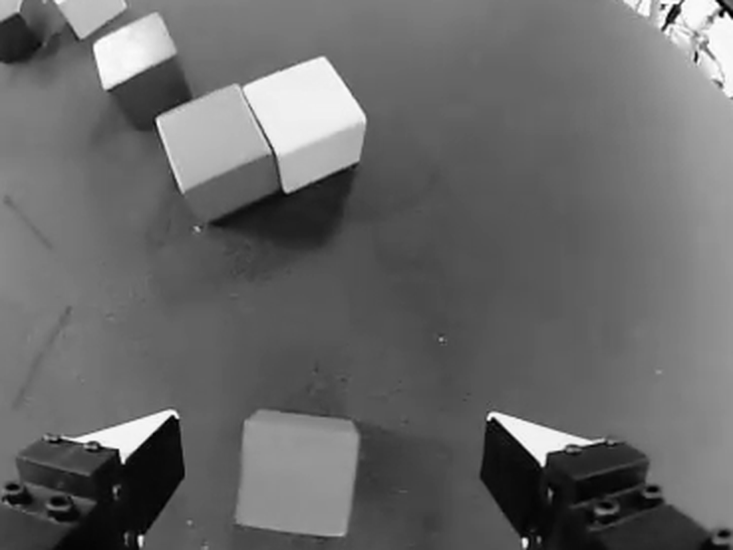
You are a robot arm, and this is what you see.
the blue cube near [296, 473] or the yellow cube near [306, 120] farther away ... the yellow cube
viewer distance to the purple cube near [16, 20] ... 12.6 cm
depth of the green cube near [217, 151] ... 11.7 cm
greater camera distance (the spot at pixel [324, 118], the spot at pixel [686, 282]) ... the spot at pixel [686, 282]
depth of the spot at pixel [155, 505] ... 7.9 cm
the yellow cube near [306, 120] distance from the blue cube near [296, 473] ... 10.2 cm
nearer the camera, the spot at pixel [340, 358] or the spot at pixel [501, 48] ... the spot at pixel [340, 358]
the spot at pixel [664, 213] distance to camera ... 16.7 cm
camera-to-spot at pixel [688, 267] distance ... 16.3 cm
